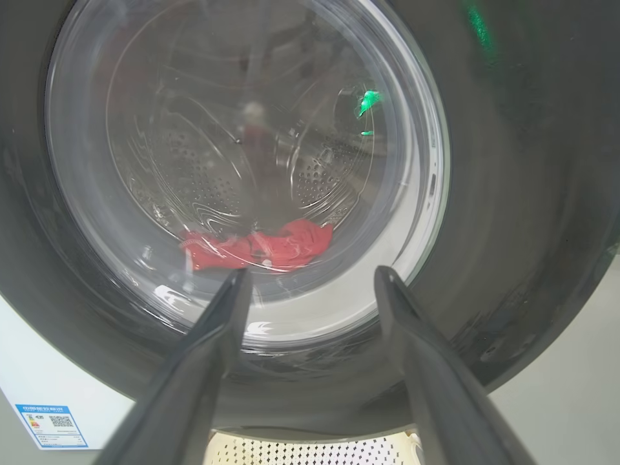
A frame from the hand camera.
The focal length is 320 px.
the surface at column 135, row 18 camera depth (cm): 23
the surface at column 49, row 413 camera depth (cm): 40
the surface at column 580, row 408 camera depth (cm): 64
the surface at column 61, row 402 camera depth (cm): 39
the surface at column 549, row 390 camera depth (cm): 67
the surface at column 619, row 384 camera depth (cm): 70
